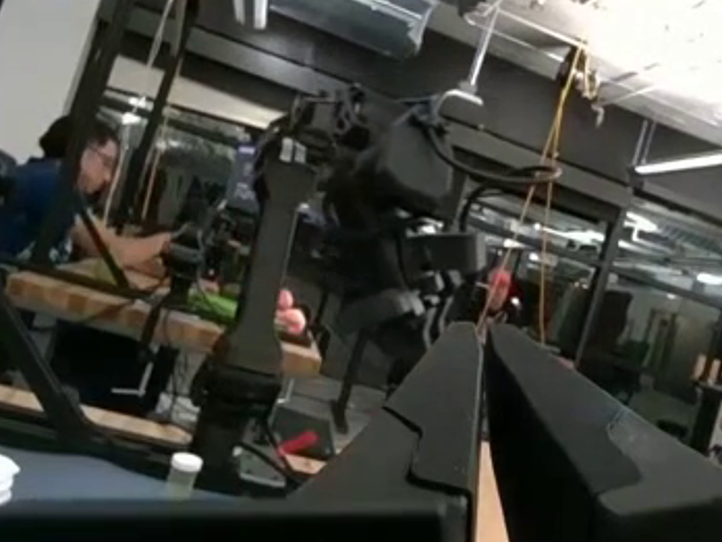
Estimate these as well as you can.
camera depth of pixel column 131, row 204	3.74 m.
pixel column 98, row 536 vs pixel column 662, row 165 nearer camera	Pixel column 98, row 536.
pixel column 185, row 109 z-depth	4.07 m.
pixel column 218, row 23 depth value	4.13 m.
